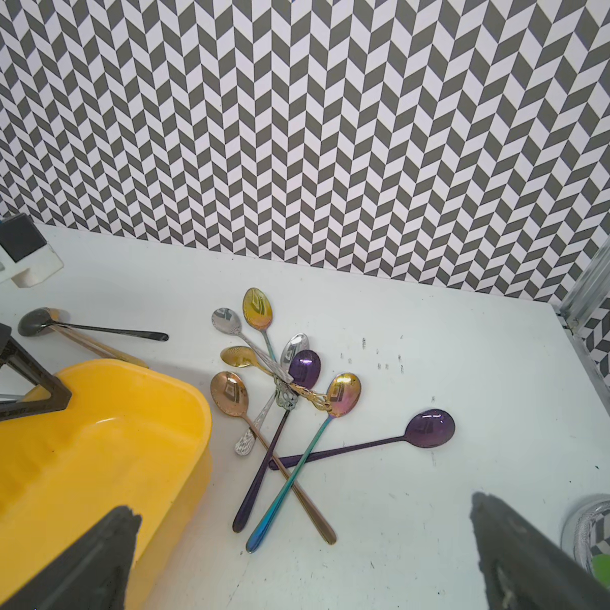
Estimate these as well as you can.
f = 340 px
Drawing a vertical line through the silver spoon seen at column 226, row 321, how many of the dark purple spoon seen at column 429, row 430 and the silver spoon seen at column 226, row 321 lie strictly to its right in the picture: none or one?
one

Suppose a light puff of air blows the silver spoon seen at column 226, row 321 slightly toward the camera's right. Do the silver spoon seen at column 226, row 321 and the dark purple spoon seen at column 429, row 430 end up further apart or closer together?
closer together

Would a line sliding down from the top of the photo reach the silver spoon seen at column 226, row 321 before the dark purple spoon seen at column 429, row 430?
yes

